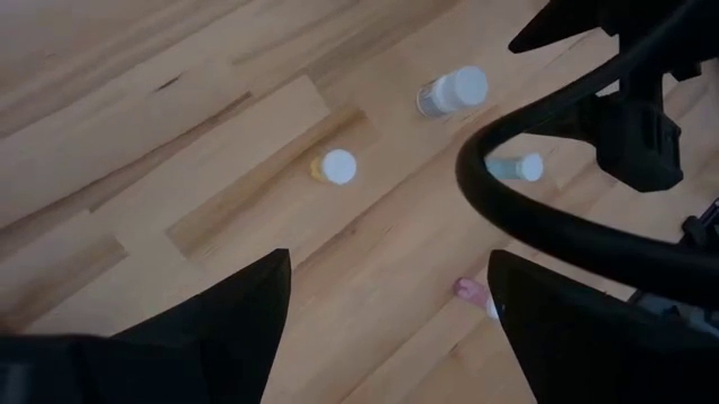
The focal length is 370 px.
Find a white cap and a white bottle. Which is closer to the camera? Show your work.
White cap: pixel (338, 161), depth ≈ 27.4 cm
White bottle: pixel (455, 91), depth ≈ 30.2 cm
Comparison: 27.4 < 30.2
Closer: white cap
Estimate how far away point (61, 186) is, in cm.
26.5
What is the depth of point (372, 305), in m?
0.36
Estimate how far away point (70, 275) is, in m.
0.27
